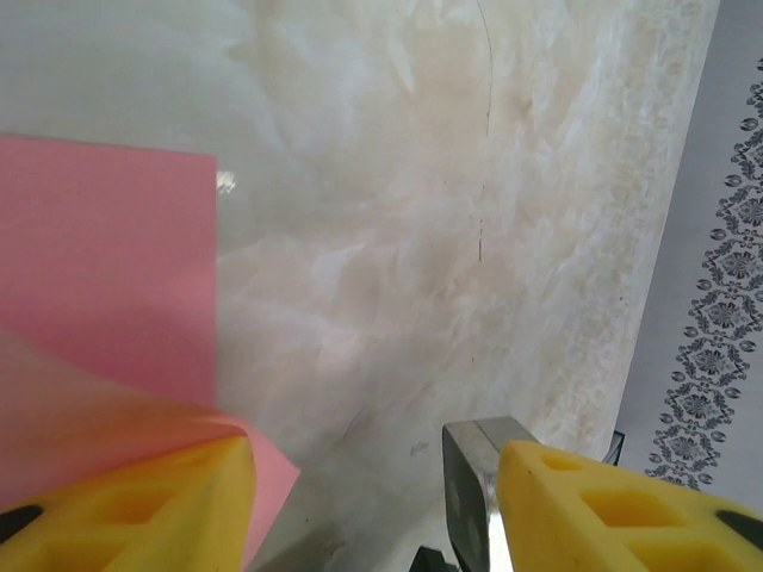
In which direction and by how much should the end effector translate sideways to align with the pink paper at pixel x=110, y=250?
left: 5.1 cm
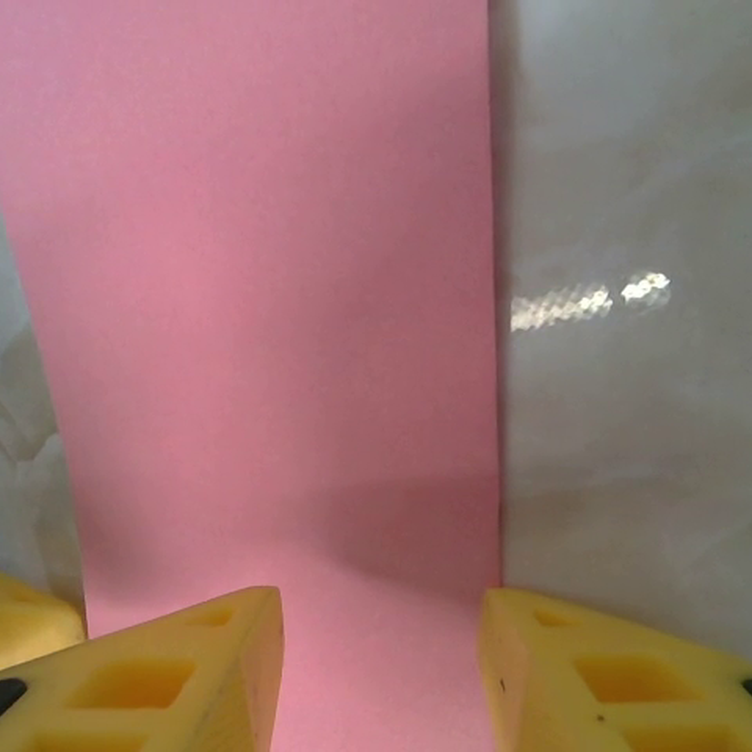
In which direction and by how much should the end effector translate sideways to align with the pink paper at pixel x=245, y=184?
left: 2.2 cm
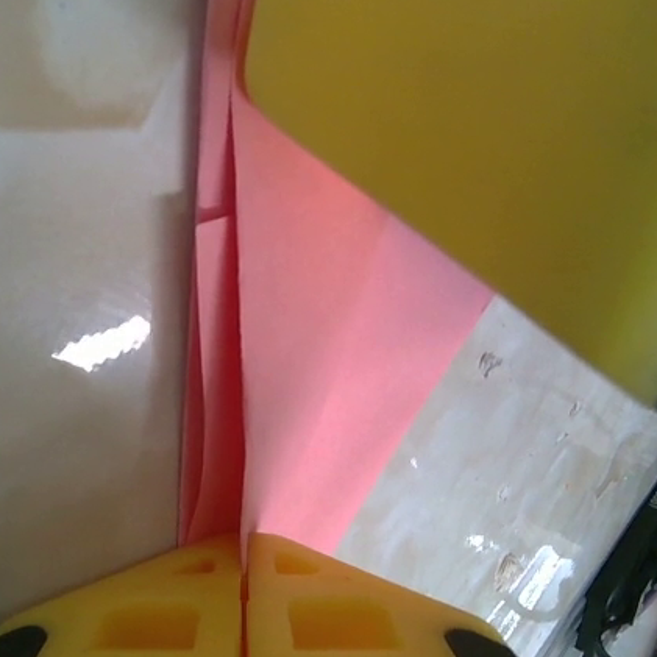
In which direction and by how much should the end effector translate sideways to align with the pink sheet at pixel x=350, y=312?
right: 1.6 cm
